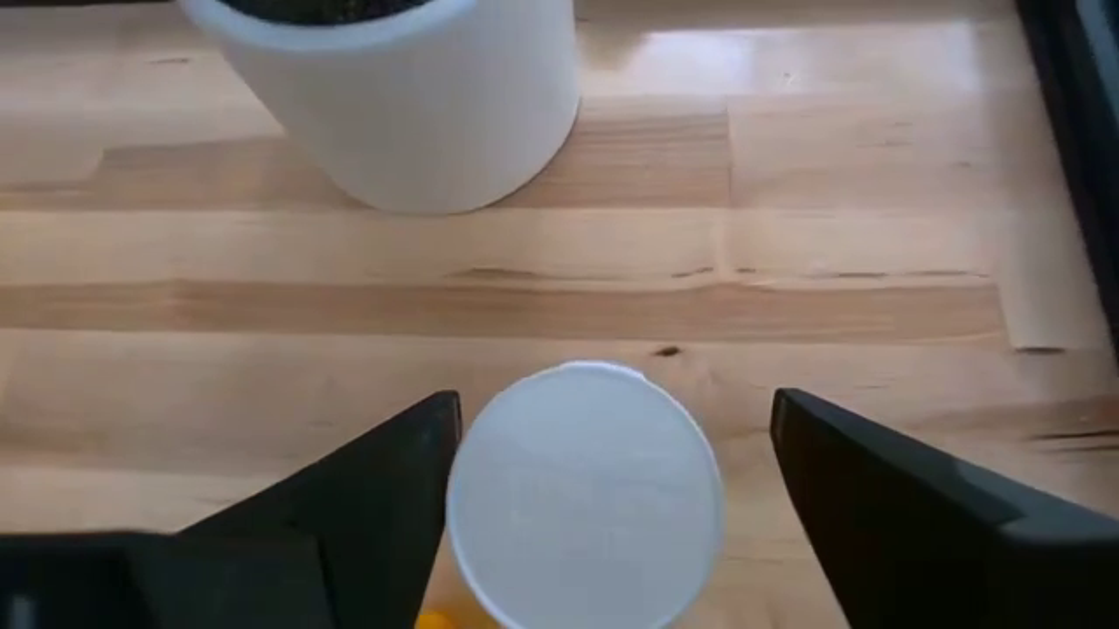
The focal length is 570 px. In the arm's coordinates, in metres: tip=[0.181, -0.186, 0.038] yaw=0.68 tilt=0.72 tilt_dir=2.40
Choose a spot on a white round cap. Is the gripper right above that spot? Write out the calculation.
White round cap: pixel (584, 497)
Spot straight below the gripper: (630, 413)
Offset right in the picture ~ -0.009 m
Offset up in the picture ~ -0.016 m
Picture right, in the arm's axes = (cos(yaw), sin(yaw)) = (cos(0.68), sin(0.68)) = (0.778, 0.629)
Picture up, in the arm's axes = (-sin(yaw), cos(yaw)) = (-0.629, 0.778)
Move = offset right * picture right + offset up * picture up = -0.009 * (0.778, 0.629) + (-0.016) * (-0.629, 0.778) = (0.003, -0.018) m
Target = tip + move = (0.181, -0.186) + (0.003, -0.018) = (0.184, -0.204) m
Distance to move = sqrt(0.003**2 + (-0.018)**2) = 0.018 m
Lined up (within 0.02 m)? 0.018 < 0.02, so yes
